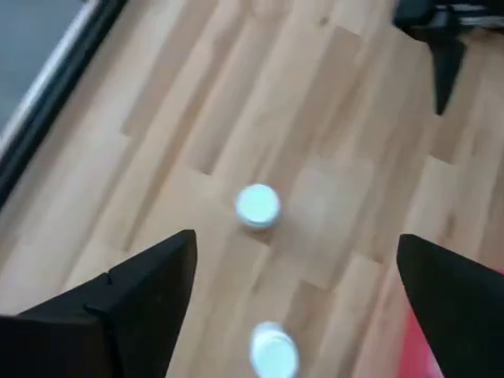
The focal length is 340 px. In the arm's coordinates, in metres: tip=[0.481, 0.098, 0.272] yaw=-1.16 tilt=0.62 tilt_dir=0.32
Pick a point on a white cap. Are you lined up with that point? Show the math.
White cap: at (259, 206)
Where the gripper would land if lowered straight down: (266, 276)
Error right in the picture ≈ -0.010 m
Error up in the picture ≈ 0.060 m
Picture right, in the arm's axes = (cos(yaw), sin(yaw)) = (cos(-1.16), sin(-1.16)) = (0.399, -0.917)
Picture up, in the arm's axes = (-sin(yaw), cos(yaw)) = (0.917, 0.399)
Move = error right × picture right + error up × picture up = -0.010 × (0.399, -0.917) + 0.060 × (0.917, 0.399) = (0.051, 0.033) m
Target = tip + move = (0.481, 0.098) + (0.051, 0.033) = (0.532, 0.131) m
Length of the move = √(0.051² + 0.033²) = 0.061 m
Lined up (within 0.02 m)? 0.061 ≥ 0.02, so no
